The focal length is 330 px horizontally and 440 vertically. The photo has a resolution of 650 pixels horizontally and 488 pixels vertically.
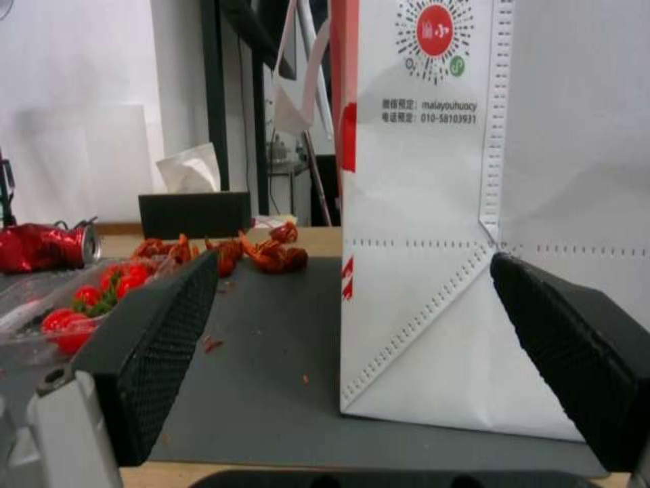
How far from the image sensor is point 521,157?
20.1 centimetres

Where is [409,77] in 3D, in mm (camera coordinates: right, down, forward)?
(52, -75, 200)

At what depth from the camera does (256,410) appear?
0.844 feet

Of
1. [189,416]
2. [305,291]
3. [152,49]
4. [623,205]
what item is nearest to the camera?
[623,205]

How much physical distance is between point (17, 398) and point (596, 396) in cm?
39.3

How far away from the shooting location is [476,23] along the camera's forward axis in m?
0.187

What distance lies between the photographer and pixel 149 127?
0.802 metres

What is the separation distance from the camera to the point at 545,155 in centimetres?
19.8

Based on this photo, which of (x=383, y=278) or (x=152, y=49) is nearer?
(x=383, y=278)

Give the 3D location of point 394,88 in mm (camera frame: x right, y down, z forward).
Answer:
(43, -71, 202)

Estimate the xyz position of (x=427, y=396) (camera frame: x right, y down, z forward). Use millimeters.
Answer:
(71, 81, 226)

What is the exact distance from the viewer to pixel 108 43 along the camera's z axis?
2.595 feet

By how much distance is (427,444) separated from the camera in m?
0.220

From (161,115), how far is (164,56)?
115 mm

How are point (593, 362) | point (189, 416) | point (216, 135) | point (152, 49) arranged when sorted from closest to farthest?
point (593, 362) → point (189, 416) → point (152, 49) → point (216, 135)

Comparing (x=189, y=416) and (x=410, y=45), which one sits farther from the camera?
(x=189, y=416)

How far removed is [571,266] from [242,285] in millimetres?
392

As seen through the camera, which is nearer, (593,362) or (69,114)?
(593,362)

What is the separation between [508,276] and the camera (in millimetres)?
111

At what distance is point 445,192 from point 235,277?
38.0 centimetres

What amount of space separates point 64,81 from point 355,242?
3.111ft

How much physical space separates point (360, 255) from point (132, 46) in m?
0.837

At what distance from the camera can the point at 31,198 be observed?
2.861 feet
